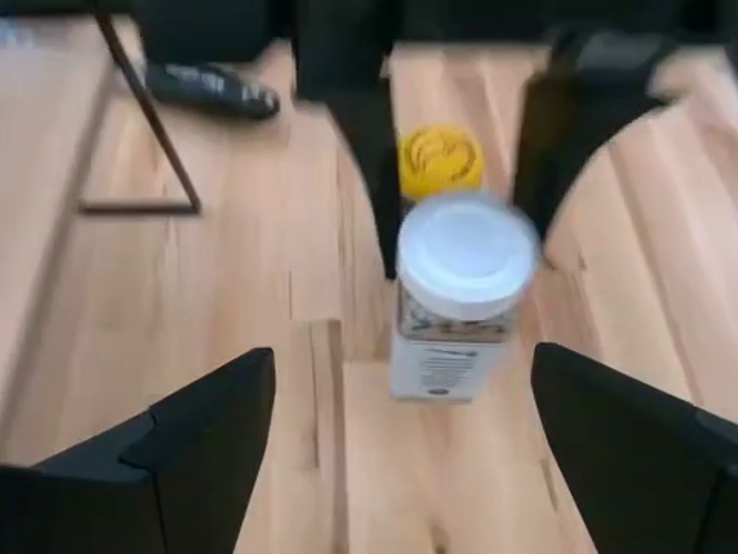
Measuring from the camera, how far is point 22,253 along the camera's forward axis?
19.2 centimetres

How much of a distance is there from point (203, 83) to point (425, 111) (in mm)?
185

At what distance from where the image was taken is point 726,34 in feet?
0.409

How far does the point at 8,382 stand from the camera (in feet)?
0.559

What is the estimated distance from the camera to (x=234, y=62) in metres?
0.132

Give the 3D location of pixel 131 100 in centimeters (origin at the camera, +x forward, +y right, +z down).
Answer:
(43.9, -21.1, -15.6)

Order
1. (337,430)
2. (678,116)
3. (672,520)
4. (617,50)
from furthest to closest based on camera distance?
(678,116), (337,430), (617,50), (672,520)

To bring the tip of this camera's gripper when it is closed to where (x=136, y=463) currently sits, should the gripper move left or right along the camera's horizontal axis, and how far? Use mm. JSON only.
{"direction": "left", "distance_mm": 36}

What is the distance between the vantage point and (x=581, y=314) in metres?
0.345

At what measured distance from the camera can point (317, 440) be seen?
0.994ft

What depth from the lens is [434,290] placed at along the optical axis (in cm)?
15.6

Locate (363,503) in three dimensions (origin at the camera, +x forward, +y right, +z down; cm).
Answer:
(28.7, -0.3, 13.2)

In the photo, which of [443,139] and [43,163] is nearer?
[43,163]

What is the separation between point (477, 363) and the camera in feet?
0.667

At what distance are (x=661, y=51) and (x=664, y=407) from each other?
0.375 feet

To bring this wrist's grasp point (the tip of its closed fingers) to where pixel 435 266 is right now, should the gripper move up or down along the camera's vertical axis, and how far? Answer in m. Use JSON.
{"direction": "up", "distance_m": 0.023}

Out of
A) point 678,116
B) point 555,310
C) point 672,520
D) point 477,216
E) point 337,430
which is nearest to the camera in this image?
point 672,520

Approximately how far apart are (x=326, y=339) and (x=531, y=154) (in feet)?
0.664

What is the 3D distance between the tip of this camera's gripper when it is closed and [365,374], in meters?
0.218

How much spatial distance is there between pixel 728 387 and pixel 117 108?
0.517 metres

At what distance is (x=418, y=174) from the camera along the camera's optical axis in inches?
10.30

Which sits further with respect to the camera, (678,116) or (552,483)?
(678,116)

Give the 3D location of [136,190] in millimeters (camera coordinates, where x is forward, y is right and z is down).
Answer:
(392, -184, -69)

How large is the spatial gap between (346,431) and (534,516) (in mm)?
119

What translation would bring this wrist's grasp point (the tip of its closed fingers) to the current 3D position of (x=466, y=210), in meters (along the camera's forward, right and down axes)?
(0.060, 0.024, -0.043)

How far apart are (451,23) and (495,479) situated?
0.251 metres

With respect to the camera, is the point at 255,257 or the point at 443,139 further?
the point at 255,257
